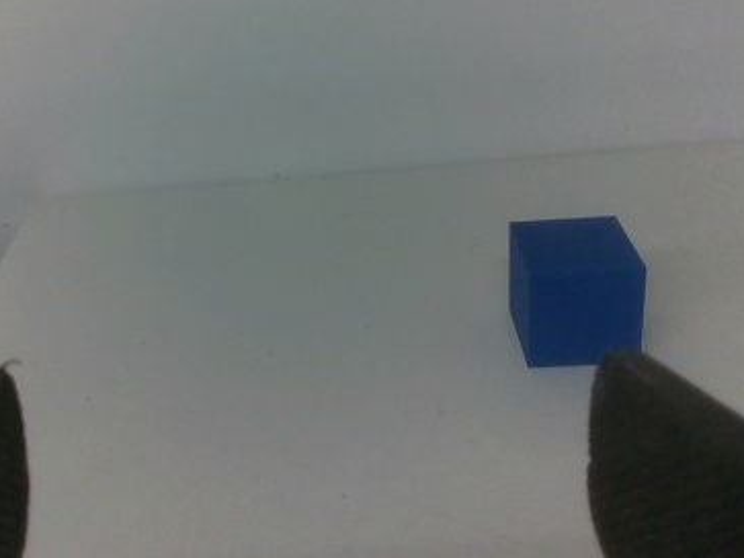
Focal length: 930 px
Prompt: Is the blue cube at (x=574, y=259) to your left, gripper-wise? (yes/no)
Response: No

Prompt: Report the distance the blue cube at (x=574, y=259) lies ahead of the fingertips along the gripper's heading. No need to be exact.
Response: 27 centimeters

